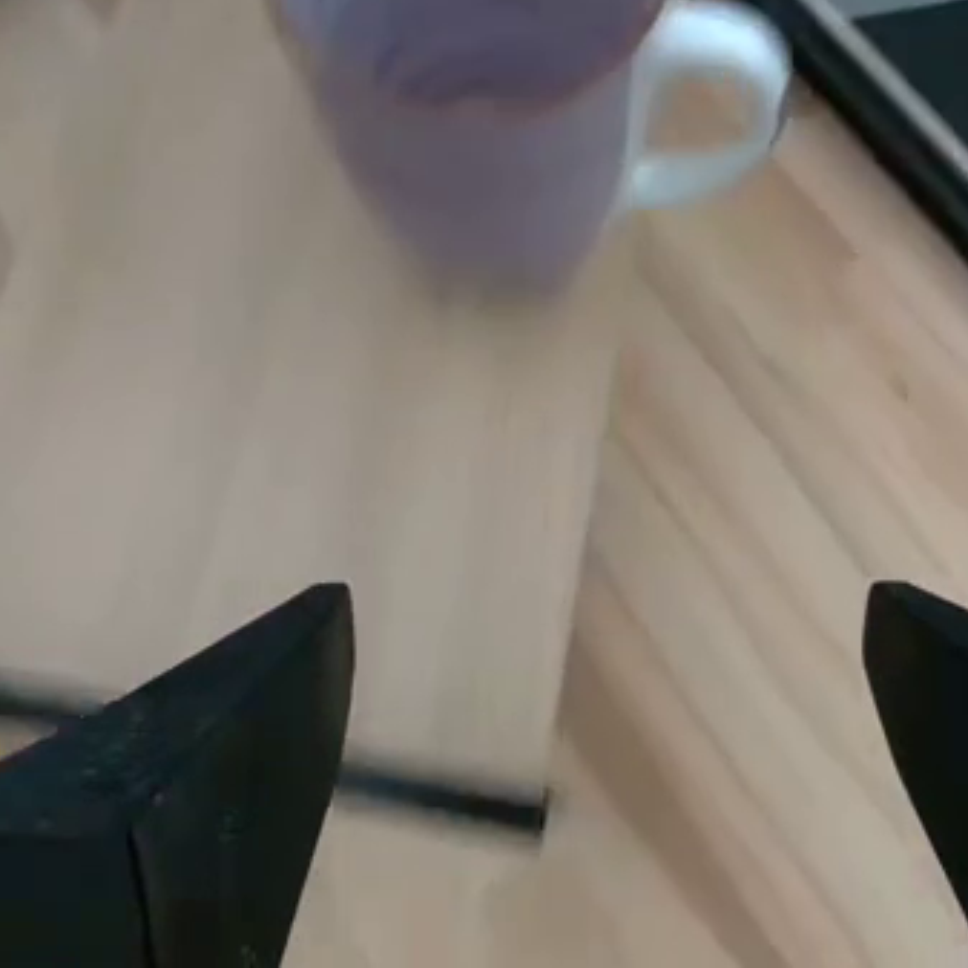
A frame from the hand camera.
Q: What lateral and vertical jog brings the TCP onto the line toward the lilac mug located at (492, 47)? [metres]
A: 0.022 meters to the left, then 0.071 meters up.
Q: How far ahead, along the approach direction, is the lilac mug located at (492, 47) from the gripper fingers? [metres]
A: 0.175 meters.
